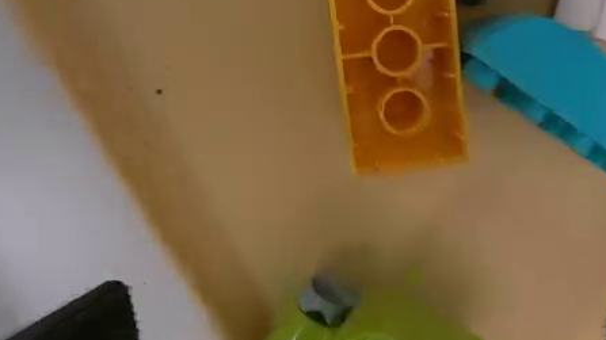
> The yellow brick within 4 inches of the fingers' ends?
Yes
